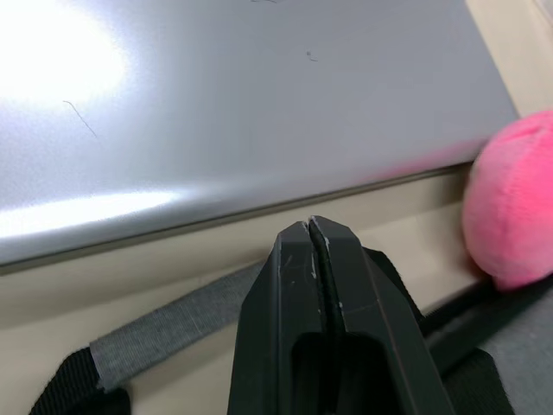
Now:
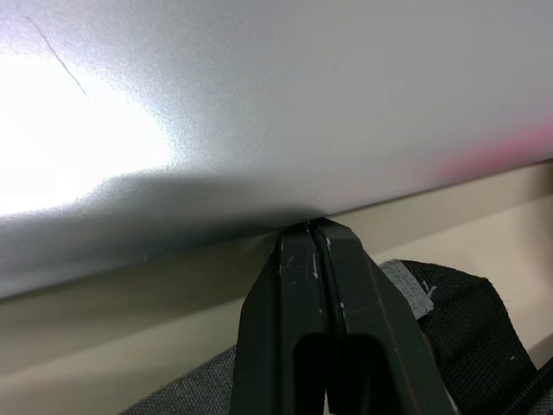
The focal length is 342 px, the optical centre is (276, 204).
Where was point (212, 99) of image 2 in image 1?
[168, 128]
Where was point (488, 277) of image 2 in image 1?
[384, 251]
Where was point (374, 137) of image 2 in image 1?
[278, 149]
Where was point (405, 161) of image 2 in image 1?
[305, 164]
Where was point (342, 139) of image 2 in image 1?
[255, 150]
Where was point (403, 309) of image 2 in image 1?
on the gripper
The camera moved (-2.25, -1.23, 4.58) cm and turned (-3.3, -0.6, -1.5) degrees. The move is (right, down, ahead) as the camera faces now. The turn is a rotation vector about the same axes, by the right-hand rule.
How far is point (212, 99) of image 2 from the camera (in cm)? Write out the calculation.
Same point in image 1: (168, 128)
Lens distortion: small
With the camera's turn undone = (168, 128) rotated by (3.3, 0.6, 1.5) degrees = (173, 105)
Disparity in x = 173 - 212 = -39 px
Pixels from centre = 173 - 276 = -103 px
Depth = (focal length * move right - pixels from centre * move ahead) / disparity = (342 * (-2.25) - (-103) * 4.58) / (-39) = (-769.5 - (-471.74)) / (-39) = -297.76 / (-39) = 7.6 cm
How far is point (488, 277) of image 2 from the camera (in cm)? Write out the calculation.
Same point in image 1: (384, 251)
Lens distortion: small
With the camera's turn undone = (384, 251) rotated by (3.3, 0.6, 1.5) degrees = (386, 234)
Disparity in x = 386 - 488 = -102 px
Pixels from centre = 386 - 276 = 110 px
Depth = (focal length * move right - pixels from centre * move ahead) / disparity = (342 * (-2.25) - 110 * 4.58) / (-102) = (-769.5 - 503.8) / (-102) = -1273.3 / (-102) = 12.5 cm
